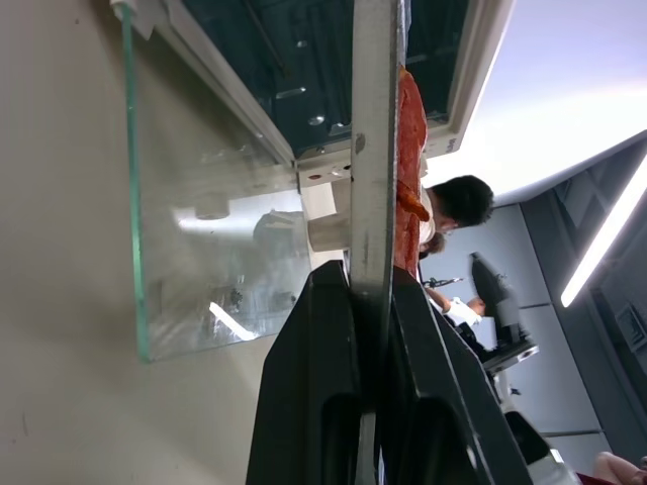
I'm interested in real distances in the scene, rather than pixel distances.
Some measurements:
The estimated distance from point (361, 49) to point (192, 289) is 15.0 cm.
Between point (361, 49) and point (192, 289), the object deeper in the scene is point (192, 289).
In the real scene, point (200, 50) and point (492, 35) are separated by 18.0 cm, point to point.
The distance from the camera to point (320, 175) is 40.2 cm.
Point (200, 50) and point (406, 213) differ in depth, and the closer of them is point (406, 213).
